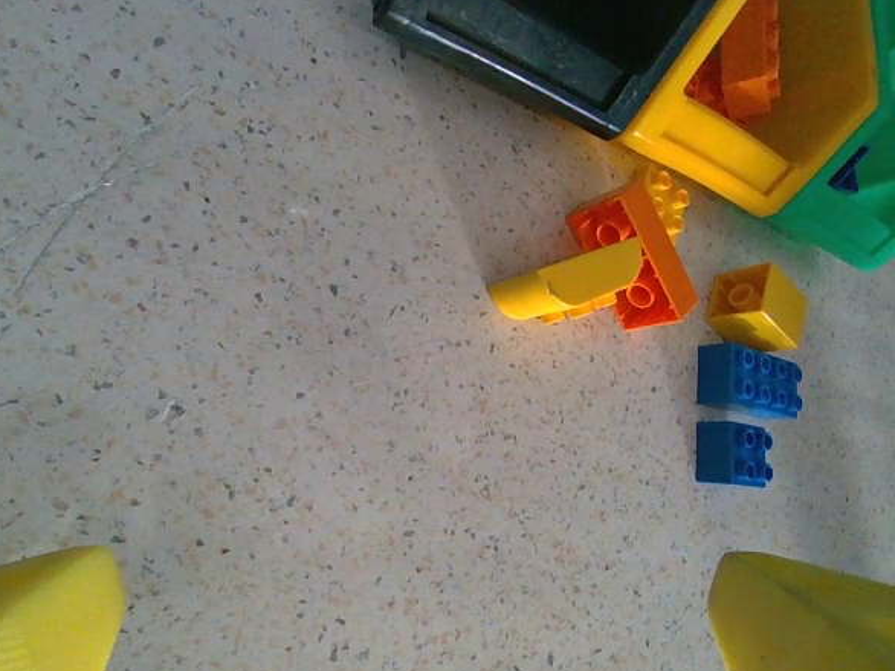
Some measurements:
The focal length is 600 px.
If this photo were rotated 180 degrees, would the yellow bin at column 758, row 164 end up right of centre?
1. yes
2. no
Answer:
2. no
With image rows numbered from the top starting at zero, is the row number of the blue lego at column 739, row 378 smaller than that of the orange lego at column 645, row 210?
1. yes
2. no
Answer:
2. no
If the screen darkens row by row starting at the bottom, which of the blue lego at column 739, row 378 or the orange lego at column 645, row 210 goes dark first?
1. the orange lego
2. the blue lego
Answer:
2. the blue lego
